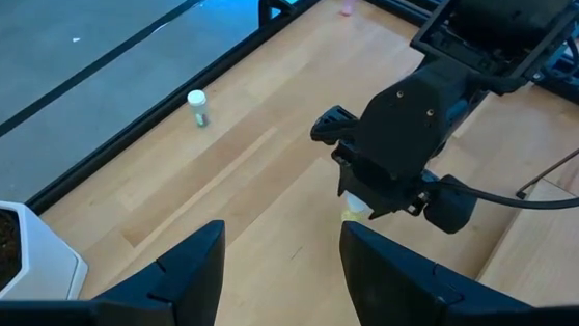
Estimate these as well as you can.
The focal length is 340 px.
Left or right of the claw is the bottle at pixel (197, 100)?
left
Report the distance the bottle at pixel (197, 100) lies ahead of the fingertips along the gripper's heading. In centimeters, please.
42.8cm
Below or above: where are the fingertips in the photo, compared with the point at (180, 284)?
above
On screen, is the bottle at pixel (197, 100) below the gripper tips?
no
